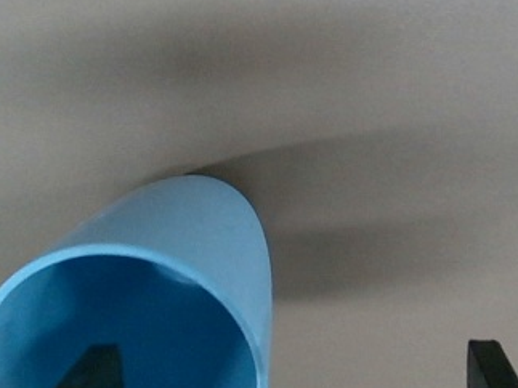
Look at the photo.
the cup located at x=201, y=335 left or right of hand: Left
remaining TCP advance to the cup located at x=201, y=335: 3 in
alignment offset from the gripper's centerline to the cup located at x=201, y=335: Left: 2 in, down: 1 in
